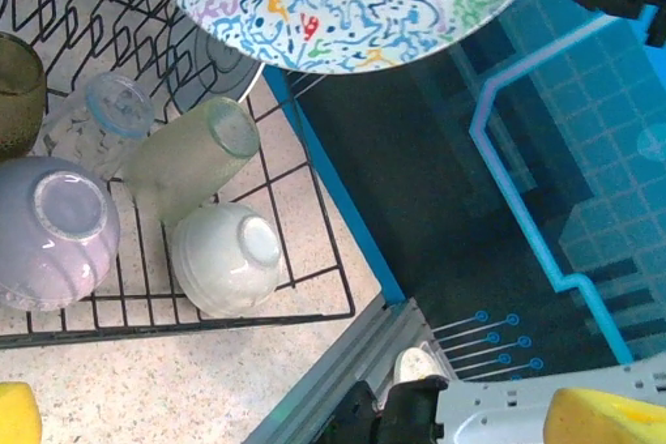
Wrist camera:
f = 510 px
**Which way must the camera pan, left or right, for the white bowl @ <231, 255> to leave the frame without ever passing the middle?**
Right.

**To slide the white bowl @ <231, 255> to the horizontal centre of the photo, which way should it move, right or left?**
Right.

